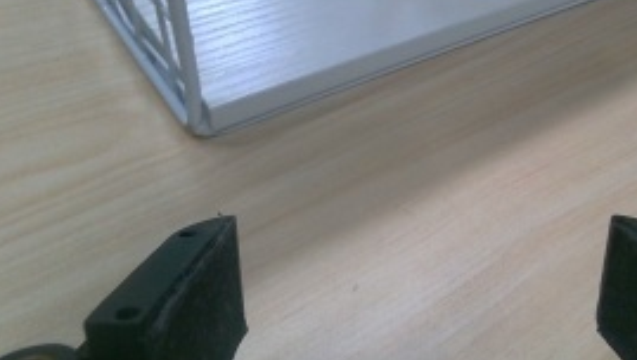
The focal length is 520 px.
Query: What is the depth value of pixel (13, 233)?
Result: The camera is 14.6 cm from pixel (13, 233).
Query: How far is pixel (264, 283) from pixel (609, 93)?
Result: Approximately 16.3 cm.
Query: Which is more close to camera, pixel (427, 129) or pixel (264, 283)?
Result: It's pixel (264, 283).
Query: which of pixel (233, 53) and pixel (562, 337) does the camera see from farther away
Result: Pixel (233, 53), I'd say.
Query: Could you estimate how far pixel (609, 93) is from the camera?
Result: It's 20.5 cm away.
